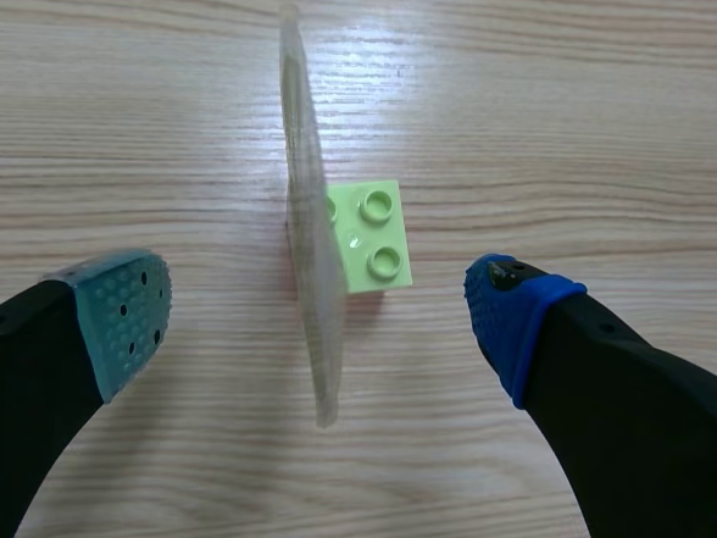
For this image, is the camera closer to the spot at (682,300) or not, when compared with the spot at (621,419)? Answer in JSON.
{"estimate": false}

For this image, is the camera closer to the spot at (193,32) or not, when compared with the spot at (546,301)? Answer in JSON.
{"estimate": false}

For this image, is the camera closer to the spot at (76,35) or not, when compared with the spot at (495,55)? Answer in JSON.
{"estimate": true}

Find the depth of the spot at (413,378). Answer in mm. Answer in JSON.
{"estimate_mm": 183}

Distance between the spot at (413,378) and the spot at (621,419) please
Answer in mm. Answer in JSON.
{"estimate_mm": 110}

